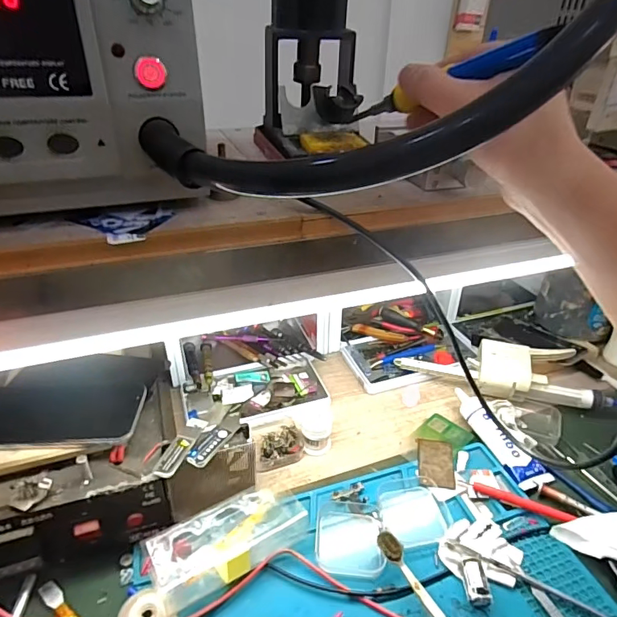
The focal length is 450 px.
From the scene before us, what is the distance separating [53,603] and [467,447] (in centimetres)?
42.3

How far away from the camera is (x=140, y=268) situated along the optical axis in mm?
285

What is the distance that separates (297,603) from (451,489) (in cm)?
18.7

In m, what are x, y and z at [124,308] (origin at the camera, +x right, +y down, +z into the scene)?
(-0.122, 0.000, 0.299)

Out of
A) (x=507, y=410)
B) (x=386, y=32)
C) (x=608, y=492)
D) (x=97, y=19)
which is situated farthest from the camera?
(x=386, y=32)

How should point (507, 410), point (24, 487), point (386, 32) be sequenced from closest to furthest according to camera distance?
point (24, 487) < point (507, 410) < point (386, 32)

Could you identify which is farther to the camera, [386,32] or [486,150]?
[386,32]

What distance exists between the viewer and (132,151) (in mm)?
268

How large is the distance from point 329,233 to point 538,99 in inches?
6.43

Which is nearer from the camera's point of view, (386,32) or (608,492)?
(608,492)

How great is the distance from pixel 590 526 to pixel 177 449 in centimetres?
38.7

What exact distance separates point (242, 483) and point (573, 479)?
35.2 cm

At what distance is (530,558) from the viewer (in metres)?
0.41

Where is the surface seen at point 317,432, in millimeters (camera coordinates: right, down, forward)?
(10, 136, 493)

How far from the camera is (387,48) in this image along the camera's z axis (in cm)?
130.5

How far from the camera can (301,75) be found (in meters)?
0.43

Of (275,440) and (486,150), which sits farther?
(275,440)

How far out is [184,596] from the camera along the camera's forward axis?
0.36 meters

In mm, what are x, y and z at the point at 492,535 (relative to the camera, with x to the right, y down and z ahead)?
(172, 212, 421)

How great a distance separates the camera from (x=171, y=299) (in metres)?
0.31

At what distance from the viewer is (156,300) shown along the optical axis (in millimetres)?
308

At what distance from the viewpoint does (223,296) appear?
32.6 centimetres

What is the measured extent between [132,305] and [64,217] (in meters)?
0.07
